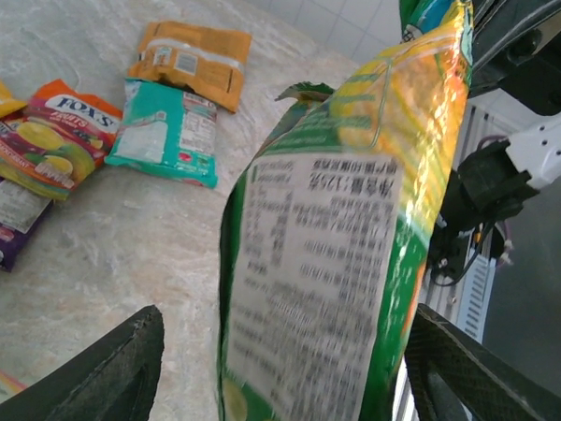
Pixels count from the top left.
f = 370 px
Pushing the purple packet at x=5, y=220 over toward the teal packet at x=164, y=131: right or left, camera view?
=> right
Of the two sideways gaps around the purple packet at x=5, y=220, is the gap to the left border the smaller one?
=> yes
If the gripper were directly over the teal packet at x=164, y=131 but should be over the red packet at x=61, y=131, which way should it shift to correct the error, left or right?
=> left
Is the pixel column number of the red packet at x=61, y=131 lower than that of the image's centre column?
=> yes
